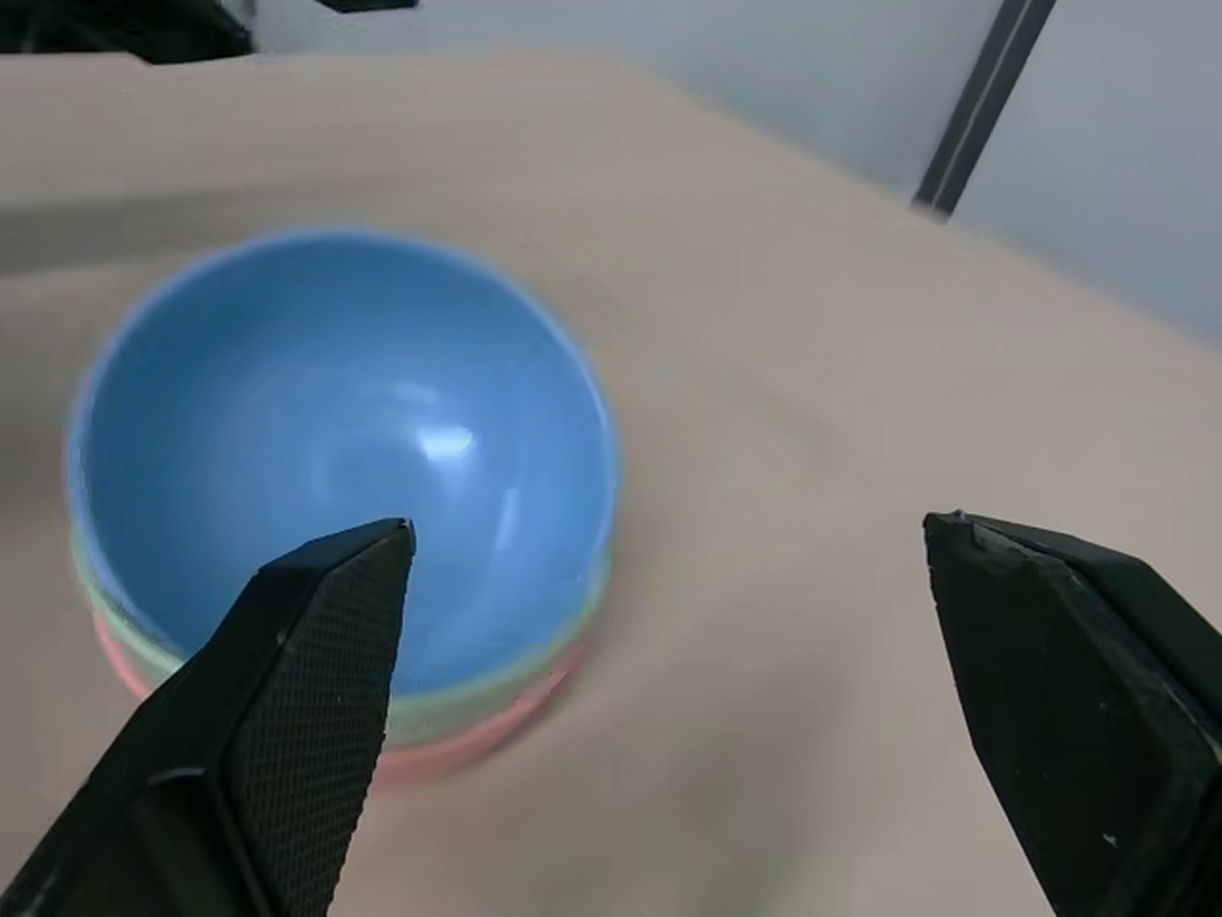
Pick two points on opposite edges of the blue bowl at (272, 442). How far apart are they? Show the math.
True size ~ 12.5 cm
Edges: (75, 408), (614, 503)
Size in pixels = sqrt((614 - 75)**2 + (503 - 408)**2) = 547 px
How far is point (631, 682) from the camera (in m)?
0.25
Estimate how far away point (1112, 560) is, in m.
0.07
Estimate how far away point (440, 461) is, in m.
0.23
